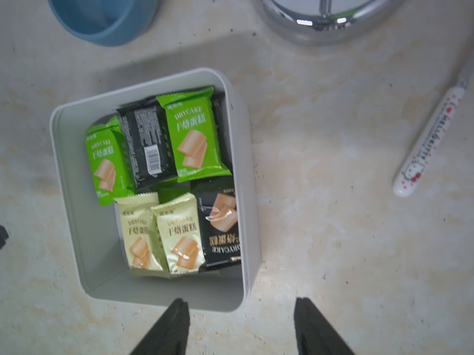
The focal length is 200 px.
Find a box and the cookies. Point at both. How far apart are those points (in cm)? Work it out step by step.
Box: at (67, 172), depth: about 19.7 cm
Cookies: at (191, 138), depth: about 17.6 cm
Gap in the image plane: about 13.0 cm
Depth gap = 19.7 - 17.6 = 2.1 cm
Straight-line distance = sqrt(gap in the image plane^2 + depth gap^2) = sqrt(13.0^2 + 2.1^2) = 13.2 cm
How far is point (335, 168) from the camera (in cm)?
18.2
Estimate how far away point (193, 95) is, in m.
0.17
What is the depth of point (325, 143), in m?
0.18
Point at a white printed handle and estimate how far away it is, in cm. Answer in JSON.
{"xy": [424, 147], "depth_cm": 15.4}
